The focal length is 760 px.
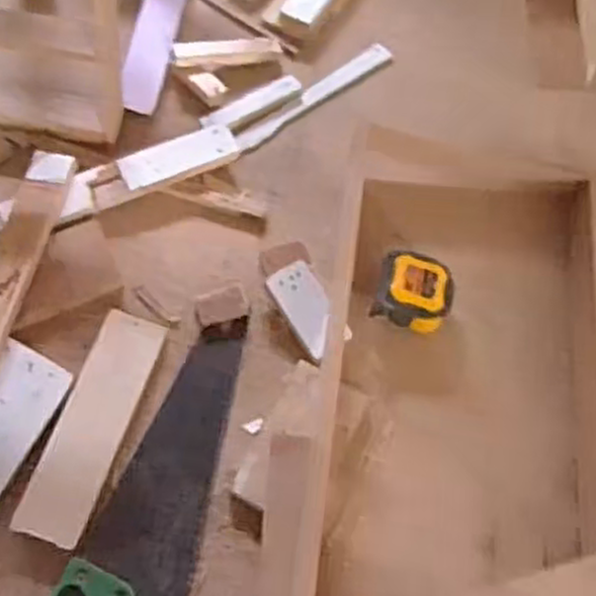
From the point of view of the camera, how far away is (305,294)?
81.1cm

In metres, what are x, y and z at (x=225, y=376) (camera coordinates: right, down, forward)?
(-0.076, 0.079, 0.786)

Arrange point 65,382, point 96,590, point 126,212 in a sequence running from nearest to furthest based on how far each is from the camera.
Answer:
point 96,590, point 65,382, point 126,212

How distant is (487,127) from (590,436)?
372 millimetres

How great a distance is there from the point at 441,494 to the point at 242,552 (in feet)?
0.672

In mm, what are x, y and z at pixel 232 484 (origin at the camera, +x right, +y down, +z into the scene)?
(-65, 179, 747)

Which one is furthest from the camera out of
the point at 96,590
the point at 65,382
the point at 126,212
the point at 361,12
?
the point at 361,12

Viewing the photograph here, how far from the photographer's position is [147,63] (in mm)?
894

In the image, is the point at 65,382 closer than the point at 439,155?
Yes

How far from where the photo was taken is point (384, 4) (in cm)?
104.2

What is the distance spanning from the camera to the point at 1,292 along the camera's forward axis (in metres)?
0.752

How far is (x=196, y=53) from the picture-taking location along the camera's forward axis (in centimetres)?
93.0

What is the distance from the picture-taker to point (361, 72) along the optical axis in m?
0.968

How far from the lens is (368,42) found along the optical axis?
3.287 ft

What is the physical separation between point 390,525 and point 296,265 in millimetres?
274

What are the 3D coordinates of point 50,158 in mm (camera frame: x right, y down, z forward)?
(-283, -159, 829)

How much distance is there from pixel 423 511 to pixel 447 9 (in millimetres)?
674

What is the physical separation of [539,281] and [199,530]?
1.461ft

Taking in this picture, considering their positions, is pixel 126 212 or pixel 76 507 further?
pixel 126 212

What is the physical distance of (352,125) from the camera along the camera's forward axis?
0.925m

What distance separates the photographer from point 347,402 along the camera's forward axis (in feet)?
2.529

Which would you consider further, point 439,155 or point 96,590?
point 439,155

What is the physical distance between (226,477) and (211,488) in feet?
0.060
